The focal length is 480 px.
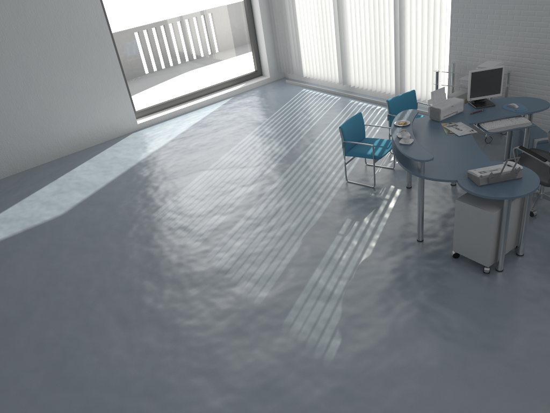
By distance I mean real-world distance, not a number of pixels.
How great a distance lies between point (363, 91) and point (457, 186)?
364 centimetres

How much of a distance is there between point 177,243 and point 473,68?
171 inches

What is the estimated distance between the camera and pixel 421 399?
3.13 metres

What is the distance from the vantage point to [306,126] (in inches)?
298

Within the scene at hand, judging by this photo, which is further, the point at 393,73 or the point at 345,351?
the point at 393,73

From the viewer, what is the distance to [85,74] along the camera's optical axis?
25.4 ft

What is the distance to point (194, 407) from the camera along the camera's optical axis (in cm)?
333

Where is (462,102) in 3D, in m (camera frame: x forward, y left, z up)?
(5.13, -2.01, 1.12)

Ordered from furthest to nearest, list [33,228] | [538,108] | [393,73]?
[393,73], [33,228], [538,108]

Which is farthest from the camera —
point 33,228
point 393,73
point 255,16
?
point 255,16

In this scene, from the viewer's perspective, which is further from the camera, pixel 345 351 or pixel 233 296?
pixel 233 296

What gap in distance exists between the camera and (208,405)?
3329 millimetres

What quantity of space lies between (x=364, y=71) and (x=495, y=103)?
3.15 m

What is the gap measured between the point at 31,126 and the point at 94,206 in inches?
91.9

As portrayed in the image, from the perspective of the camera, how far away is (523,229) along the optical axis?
13.3 feet

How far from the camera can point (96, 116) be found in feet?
26.5

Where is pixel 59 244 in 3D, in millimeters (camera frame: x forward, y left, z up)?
(5505, 2492, -444)

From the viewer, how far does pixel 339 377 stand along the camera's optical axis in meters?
3.37

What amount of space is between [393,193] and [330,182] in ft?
2.71

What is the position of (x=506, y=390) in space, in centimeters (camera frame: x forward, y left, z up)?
(310, -150, -120)

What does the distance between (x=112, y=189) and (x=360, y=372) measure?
452 cm

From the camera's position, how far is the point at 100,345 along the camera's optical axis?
13.1 ft

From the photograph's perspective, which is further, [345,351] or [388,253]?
[388,253]
